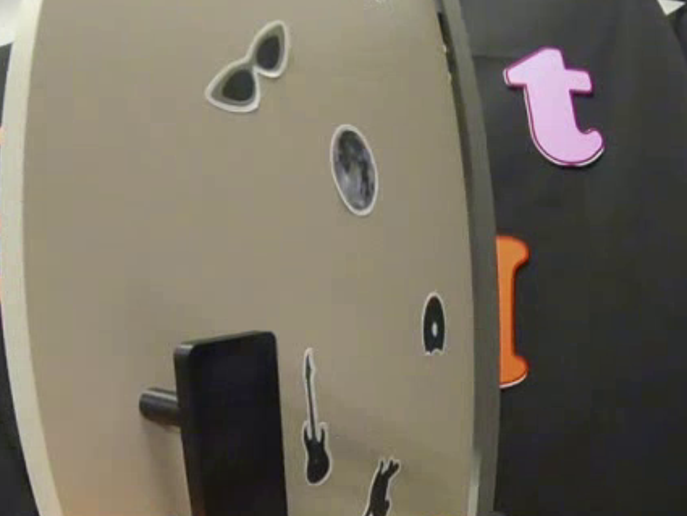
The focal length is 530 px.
Q: How far is the surface at (571, 277) away from the surface at (521, 185)? (in centimeters) Tell me briefly.
A: roughly 21 cm
Q: Along the viewing direction, how far away is the surface at (571, 277)? (in centimeters) Tell me briefly.
A: 92 cm or so.
Q: Any idea how far the surface at (10, 8) is from the surface at (516, 212)? (in centimeters) Tell me briefly.
A: It comes to 142 cm.
Q: please estimate depth for the surface at (598, 490)
(in centimeters) Tell me briefly.
A: Around 86 cm.
Q: What's the z-distance of the surface at (521, 185) from the camera? (in centimeters) Tell me briefly.
A: It's roughly 94 cm from the lens.
